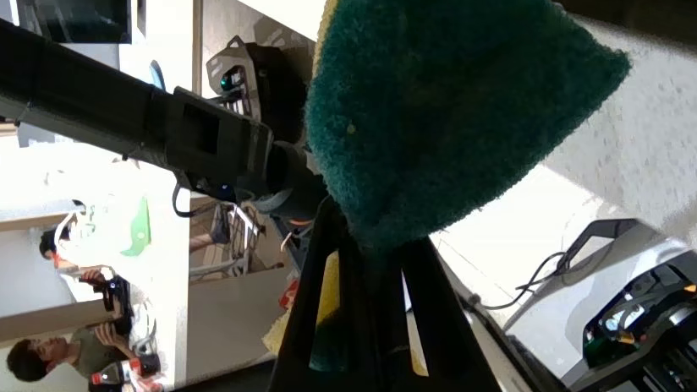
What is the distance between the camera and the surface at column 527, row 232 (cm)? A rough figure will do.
128 cm

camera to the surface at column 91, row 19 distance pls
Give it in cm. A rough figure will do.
129 cm

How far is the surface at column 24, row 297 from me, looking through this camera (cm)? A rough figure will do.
464 cm

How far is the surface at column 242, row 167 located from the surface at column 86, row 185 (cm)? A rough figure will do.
124 cm

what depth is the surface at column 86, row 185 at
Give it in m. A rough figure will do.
1.60 m

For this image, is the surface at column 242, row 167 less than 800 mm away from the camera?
yes

